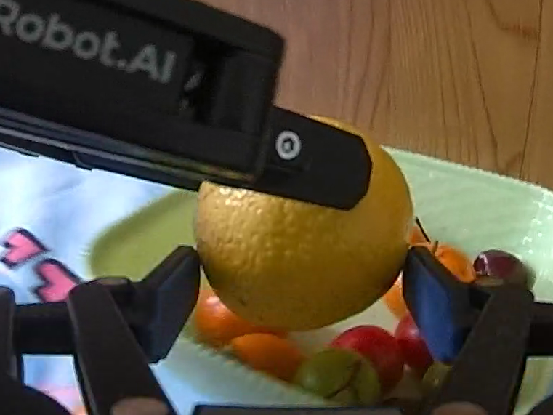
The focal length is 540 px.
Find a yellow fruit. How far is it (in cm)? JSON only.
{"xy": [285, 264], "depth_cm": 11.9}
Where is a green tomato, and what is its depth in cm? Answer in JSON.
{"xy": [346, 379], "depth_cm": 13.6}
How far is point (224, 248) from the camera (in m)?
0.124
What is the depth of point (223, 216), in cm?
12.5
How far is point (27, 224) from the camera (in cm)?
29.3
